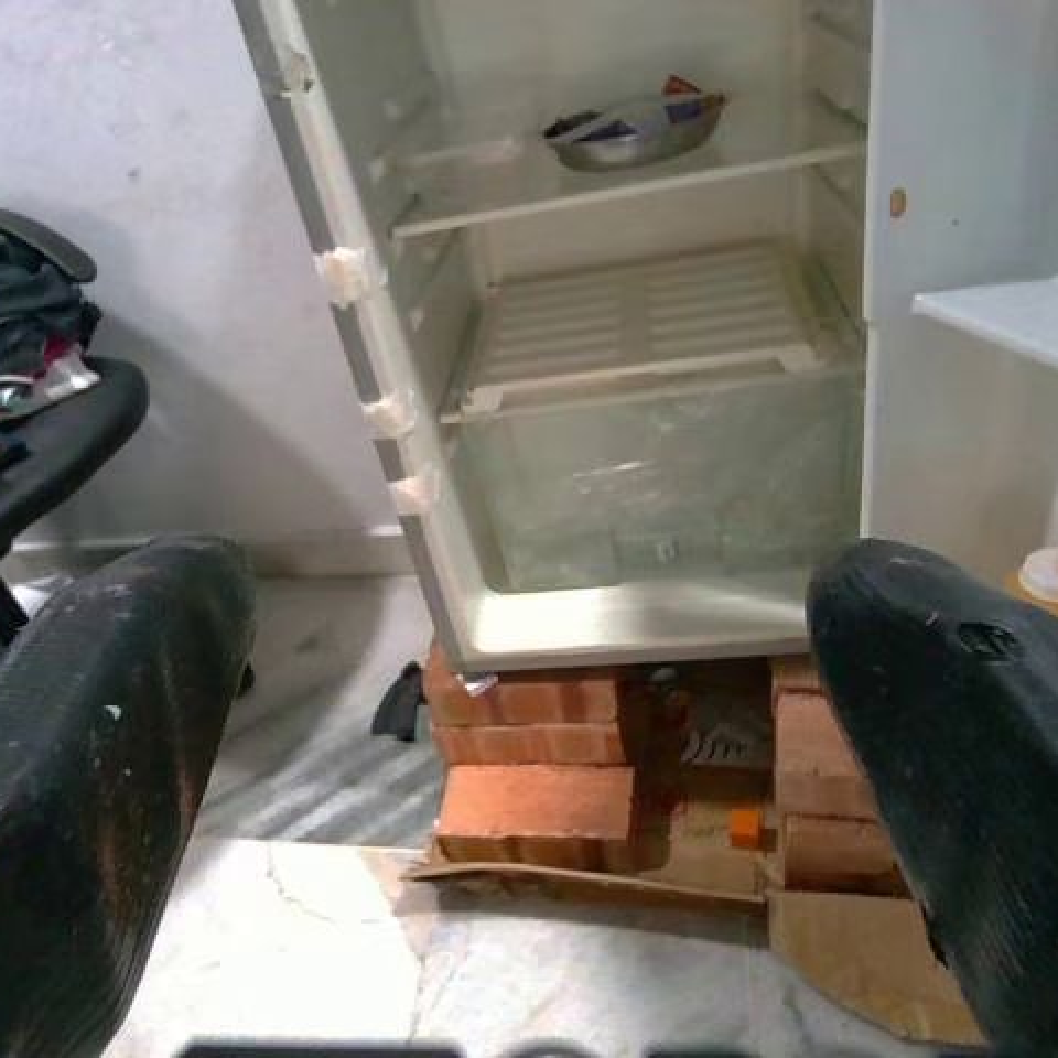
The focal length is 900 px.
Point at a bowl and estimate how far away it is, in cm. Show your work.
Position in the image: (631, 135)
Edge pixels: (556, 154), (722, 108)
Size in the image = √((722 - 556)² + (154 - 108)²) = 172 px
True size ≈ 13.8 cm
Distance = focal length × true size / size in the image = 900 × 13.8 / 172 = 72.2 cm
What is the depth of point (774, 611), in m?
0.84
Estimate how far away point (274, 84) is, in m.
0.61
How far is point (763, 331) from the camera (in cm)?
79.5
